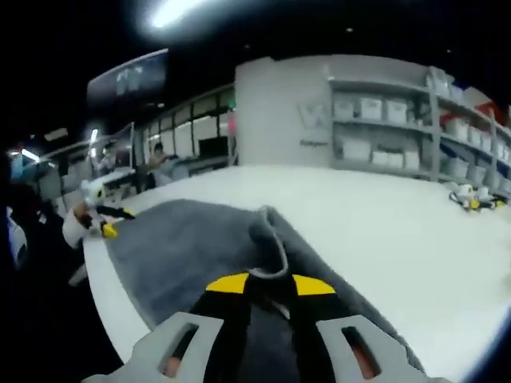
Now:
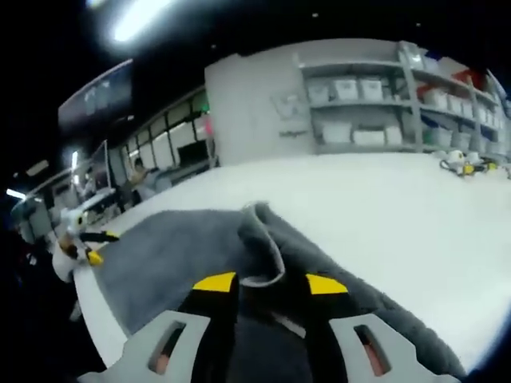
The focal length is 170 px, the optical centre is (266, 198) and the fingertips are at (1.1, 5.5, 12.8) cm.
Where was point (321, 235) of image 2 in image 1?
[322, 244]
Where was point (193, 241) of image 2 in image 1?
[206, 231]
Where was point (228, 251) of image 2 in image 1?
[238, 244]
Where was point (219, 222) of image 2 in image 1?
[231, 217]
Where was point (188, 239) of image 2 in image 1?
[200, 228]
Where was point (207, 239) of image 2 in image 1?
[220, 231]
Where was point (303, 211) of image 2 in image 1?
[310, 220]
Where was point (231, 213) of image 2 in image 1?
[243, 211]
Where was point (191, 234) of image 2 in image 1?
[204, 224]
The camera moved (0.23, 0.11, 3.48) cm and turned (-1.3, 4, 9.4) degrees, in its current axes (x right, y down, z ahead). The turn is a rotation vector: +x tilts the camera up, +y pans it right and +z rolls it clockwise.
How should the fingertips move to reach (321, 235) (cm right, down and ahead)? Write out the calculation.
Same point in image 1: (322, 244)
Lens distortion: small
With the camera's turn undone = (322, 244) rotated by (1.3, -4, -9.4) degrees = (315, 230)
Disparity in x = 315 - 321 = -6 px, too small to triangulate
Depth ≈ 25.3 cm
Right of the camera ≈ 8.7 cm
Down from the camera ≈ 5.8 cm
From the fingertips = (right, down, depth) - fingertips = (8.7, 5.8, 25.3) - (1.1, 5.5, 12.8) = (7.6, 0.3, 12.5) cm
Would the fingertips close on that exact spot? no
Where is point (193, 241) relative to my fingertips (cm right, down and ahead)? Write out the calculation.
Same point in image 1: (206, 231)
Lens distortion: small
With the camera's turn undone = (206, 231) rotated by (1.3, -4, -9.4) degrees = (199, 238)
Disparity in x = 199 - 193 = 6 px, too small to triangulate
Depth ≈ 28.9 cm
Right of the camera ≈ -13.5 cm
Down from the camera ≈ 7.9 cm
From the fingertips = (right, down, depth) - fingertips = (-13.5, 7.9, 28.9) - (1.1, 5.5, 12.8) = (-14.6, 2.4, 16.1) cm
Would the fingertips close on that exact spot? no
